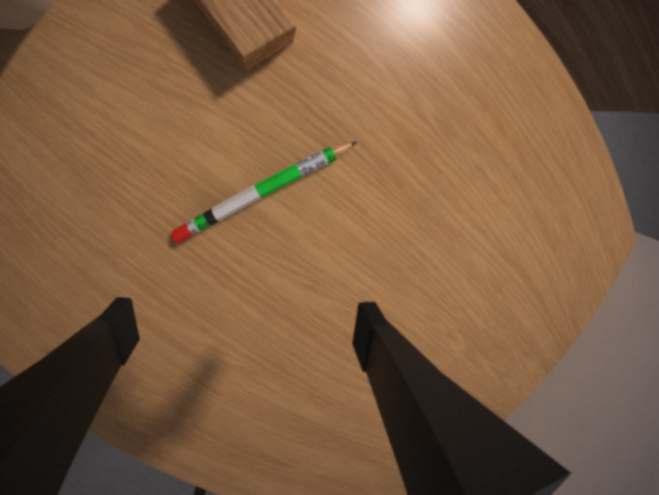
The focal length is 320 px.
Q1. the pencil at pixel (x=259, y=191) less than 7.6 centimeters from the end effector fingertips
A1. no

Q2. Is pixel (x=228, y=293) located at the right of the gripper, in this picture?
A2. no

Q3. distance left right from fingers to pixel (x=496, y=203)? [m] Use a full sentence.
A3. The horizontal offset in the image from the tool tip to pixel (x=496, y=203) is 0.203 meters right.

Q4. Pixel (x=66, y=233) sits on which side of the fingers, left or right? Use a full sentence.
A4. Measured against the claw, pixel (x=66, y=233) lies left.

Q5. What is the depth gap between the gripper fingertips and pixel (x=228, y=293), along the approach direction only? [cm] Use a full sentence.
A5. The along-axis distance from the fingertips to pixel (x=228, y=293) works out to 12.3 centimeters.

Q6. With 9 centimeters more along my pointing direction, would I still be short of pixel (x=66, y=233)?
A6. yes

